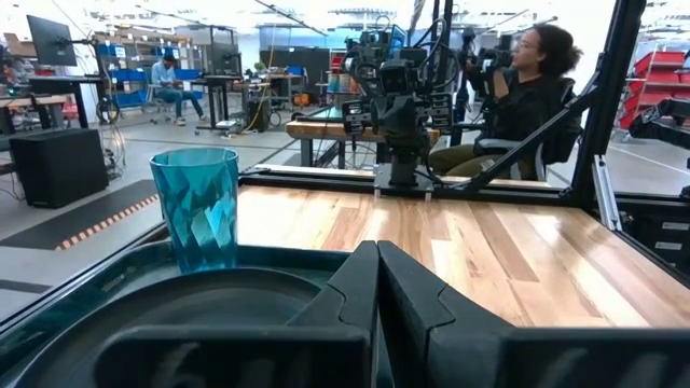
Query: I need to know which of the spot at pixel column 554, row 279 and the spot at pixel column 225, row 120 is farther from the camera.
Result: spot at pixel column 225, row 120
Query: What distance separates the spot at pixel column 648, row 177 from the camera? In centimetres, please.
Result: 363
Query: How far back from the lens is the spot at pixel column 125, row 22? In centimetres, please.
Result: 537
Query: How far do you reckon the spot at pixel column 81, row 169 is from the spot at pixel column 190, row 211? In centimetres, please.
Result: 367
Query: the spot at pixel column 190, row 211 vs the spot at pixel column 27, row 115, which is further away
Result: spot at pixel column 27, row 115
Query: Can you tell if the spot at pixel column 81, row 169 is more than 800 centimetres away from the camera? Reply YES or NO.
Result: NO
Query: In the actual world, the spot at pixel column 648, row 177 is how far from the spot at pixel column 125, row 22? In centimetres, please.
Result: 729
